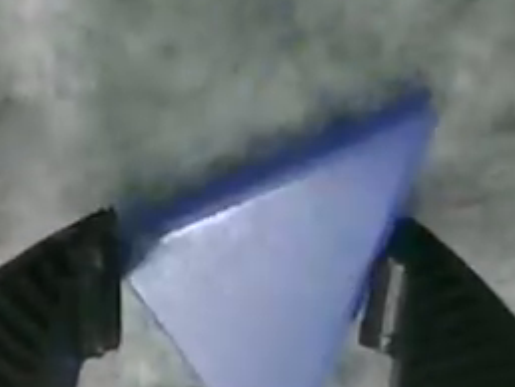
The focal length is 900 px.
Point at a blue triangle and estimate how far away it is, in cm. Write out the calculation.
Pixel: (250, 272)
Edges: (167, 203), (363, 288)
Span in the image = sqrt((363 - 167)**2 + (288 - 203)**2) = 214 px
Physical span ~ 2.7 cm
Distance = focal length * physical span / span in the image = 900 * 2.7 / 214 = 11.4 cm
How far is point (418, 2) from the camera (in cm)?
10.1
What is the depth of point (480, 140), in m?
0.112
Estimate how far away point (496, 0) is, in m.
0.100
